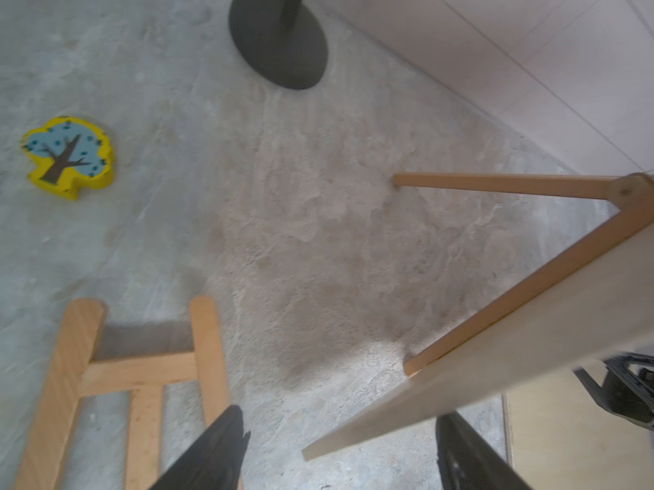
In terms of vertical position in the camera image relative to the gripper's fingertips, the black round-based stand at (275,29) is further up.
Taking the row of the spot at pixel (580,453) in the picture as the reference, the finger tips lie above it.
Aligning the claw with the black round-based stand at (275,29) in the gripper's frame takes 73 mm left and 162 mm up.
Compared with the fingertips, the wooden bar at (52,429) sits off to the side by 164 mm left.
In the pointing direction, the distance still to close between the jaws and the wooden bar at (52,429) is 34 mm.
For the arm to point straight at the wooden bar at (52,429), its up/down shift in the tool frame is 63 mm down.
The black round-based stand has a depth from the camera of 304 mm.
